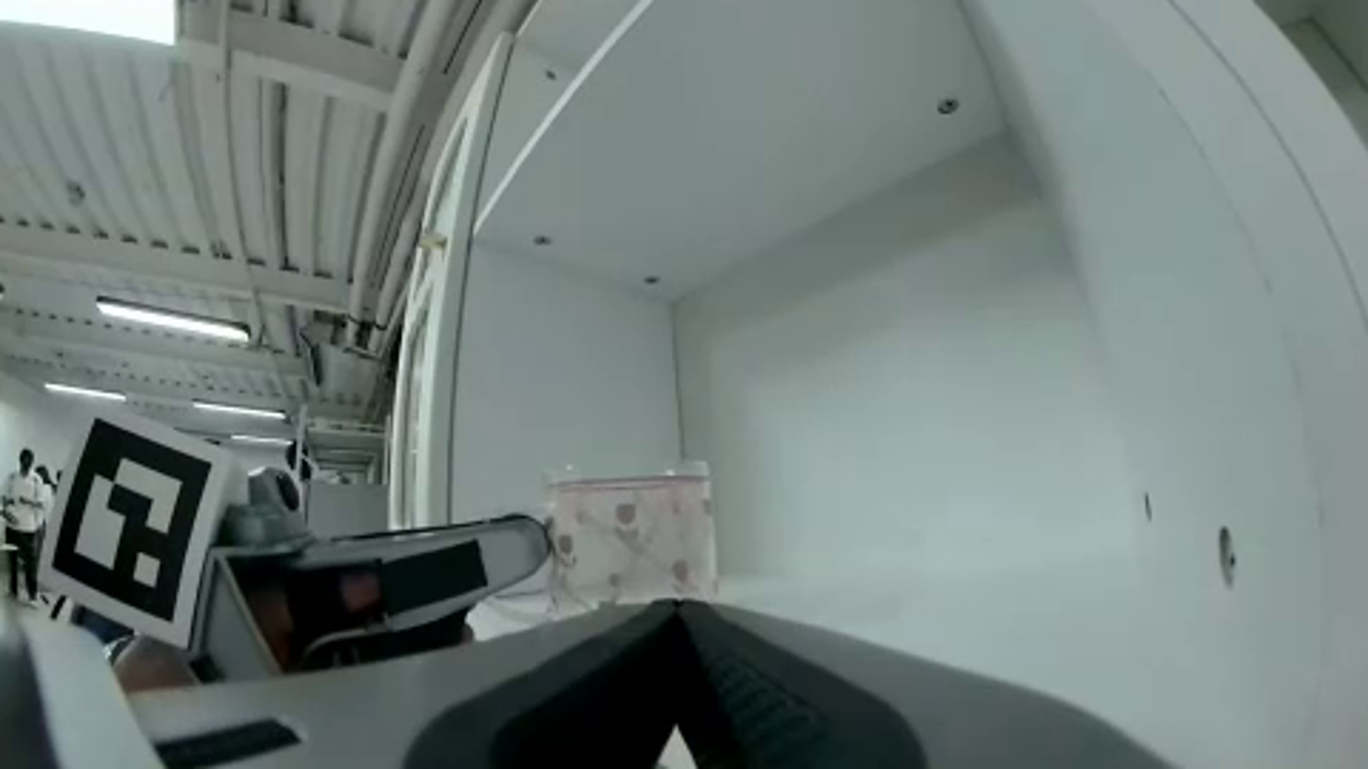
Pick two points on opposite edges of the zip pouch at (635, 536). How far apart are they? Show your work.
Actual span ≈ 7.6 cm
Endpoints: (554, 545), (713, 529)
Apparent span = √((713 - 554)² + (545 - 529)²) = 160 px
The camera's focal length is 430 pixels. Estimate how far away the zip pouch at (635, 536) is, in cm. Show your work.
Distance from the camera = focal length · actual span / apparent span = 430 · 7.6 / 160 = 20.4 cm
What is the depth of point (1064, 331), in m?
0.220
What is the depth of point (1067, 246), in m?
0.211
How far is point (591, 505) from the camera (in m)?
0.193
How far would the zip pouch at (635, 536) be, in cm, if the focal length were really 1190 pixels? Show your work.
Distance from the camera = focal length · actual span / apparent span = 1190 · 7.6 / 160 = 56.5 cm
